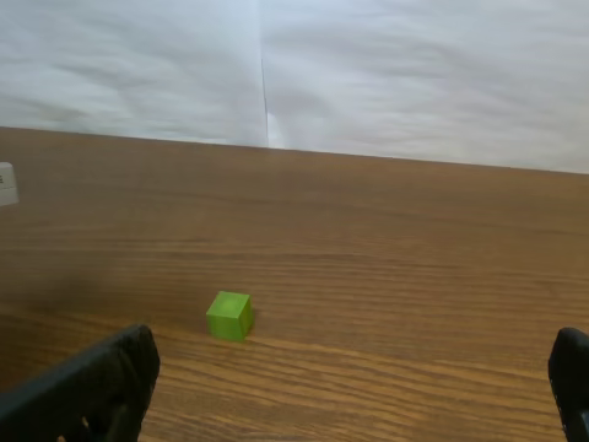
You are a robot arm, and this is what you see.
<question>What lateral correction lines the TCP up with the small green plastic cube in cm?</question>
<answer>left by 9.6 centimeters</answer>
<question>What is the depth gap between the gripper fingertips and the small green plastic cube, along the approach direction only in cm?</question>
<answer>around 16.2 centimeters</answer>
